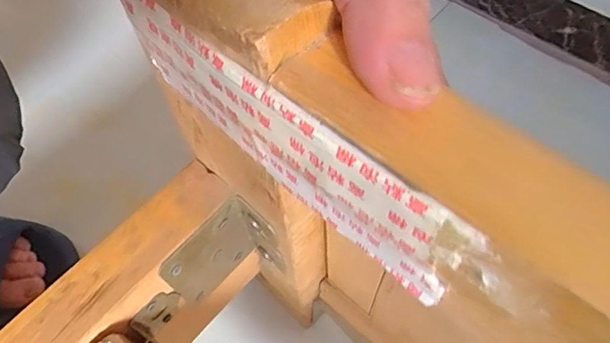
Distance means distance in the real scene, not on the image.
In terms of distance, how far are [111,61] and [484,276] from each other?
1.802 metres

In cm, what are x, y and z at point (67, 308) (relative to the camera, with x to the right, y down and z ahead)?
(-12.5, 7.2, 24.3)

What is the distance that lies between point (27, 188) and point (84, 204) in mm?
65

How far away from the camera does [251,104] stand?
14.2 cm

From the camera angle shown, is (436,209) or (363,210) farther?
(363,210)

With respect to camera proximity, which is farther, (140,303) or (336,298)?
(336,298)

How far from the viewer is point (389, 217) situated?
5.06 inches

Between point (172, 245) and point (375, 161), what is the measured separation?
0.171 meters

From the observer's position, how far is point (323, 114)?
12.7 centimetres

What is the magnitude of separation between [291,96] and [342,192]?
32 millimetres

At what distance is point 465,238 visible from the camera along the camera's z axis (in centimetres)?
11.2

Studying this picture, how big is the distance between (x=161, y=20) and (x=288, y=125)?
0.063m

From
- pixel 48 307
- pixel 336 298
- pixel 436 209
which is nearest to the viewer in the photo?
pixel 436 209

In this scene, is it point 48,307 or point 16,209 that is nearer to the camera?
point 48,307

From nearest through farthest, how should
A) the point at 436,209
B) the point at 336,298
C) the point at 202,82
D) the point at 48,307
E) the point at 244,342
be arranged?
the point at 436,209 → the point at 202,82 → the point at 48,307 → the point at 336,298 → the point at 244,342

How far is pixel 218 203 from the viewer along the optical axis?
0.270 meters

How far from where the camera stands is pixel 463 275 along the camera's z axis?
0.434 feet

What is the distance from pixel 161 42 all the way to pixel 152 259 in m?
0.130

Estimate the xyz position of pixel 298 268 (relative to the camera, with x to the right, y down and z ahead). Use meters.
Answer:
(-0.004, 0.064, 0.305)

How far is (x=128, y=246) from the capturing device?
0.258 metres

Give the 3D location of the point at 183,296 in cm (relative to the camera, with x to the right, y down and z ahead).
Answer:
(-7.8, 8.1, 29.7)

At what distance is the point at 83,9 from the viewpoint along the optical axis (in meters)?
1.586

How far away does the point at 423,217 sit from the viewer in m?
0.116
